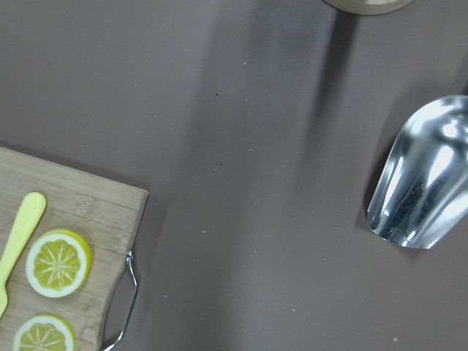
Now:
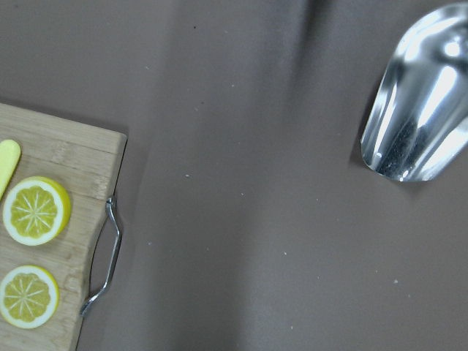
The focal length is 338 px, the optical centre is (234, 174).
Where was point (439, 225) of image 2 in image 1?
[436, 287]
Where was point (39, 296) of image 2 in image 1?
[54, 346]
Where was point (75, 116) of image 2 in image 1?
[99, 170]
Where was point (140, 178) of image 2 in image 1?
[158, 232]
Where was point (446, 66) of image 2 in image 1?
[444, 145]
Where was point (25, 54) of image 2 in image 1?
[54, 109]
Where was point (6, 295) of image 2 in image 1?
[21, 345]
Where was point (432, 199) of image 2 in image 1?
[430, 263]
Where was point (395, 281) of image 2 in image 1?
[395, 339]
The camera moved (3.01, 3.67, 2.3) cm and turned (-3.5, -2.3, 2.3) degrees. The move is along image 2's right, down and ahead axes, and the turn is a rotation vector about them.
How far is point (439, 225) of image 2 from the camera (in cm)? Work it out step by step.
In image 1: (436, 287)
Lens distortion: small
With the camera's turn undone = (436, 287) rotated by (3.5, 2.3, -2.3) degrees = (455, 259)
Shift in y = 259 − 225 = 34 px
Pixels from centre = 259 − 174 = 85 px
Depth = (focal length × move down − pixels from centre × move ahead) ÷ shift = (338 × 3.67 − 85 × 2.3) ÷ 34 = (1240.46 − 195.5) ÷ 34 = 1044.96 ÷ 34 = 30.7 cm
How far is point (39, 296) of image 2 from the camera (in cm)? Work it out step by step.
In image 1: (54, 346)
Lens distortion: small
With the camera's turn undone = (54, 346) rotated by (3.5, 2.3, -2.3) degrees = (82, 324)
Shift in x = 82 − 39 = 43 px
Pixels from centre = 82 − 234 = -152 px
Depth = (focal length × move right − pixels from centre × move ahead) ÷ shift = (338 × 3.01 − (-152) × 2.3) ÷ 43 = (1017.38 − (-349.6)) ÷ 43 = 1366.98 ÷ 43 = 31.8 cm
